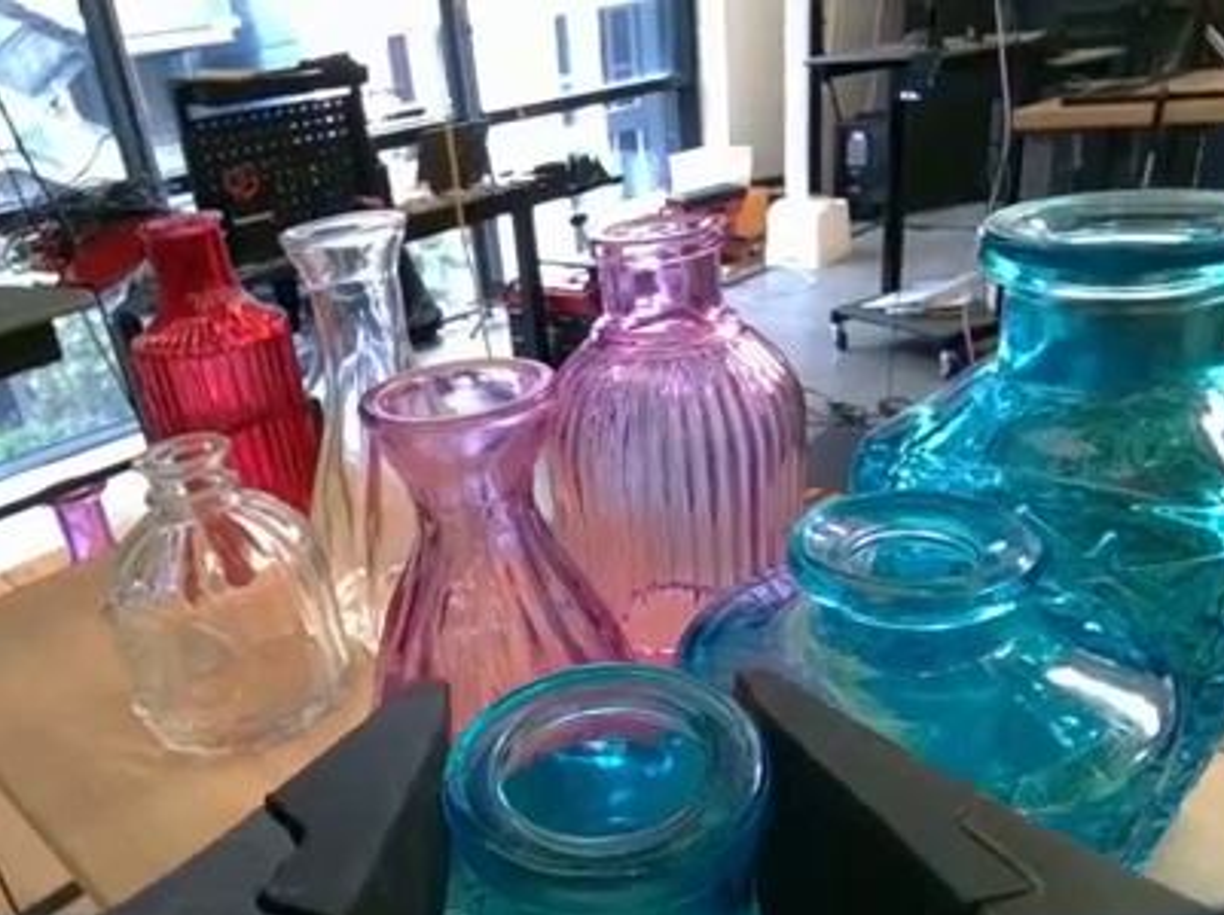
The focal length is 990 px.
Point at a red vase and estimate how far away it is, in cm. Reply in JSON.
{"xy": [218, 370], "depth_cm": 35.3}
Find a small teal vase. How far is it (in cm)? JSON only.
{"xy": [978, 660], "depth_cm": 12.9}
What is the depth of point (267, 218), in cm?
220.4
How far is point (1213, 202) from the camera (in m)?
0.17
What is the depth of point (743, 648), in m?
0.15
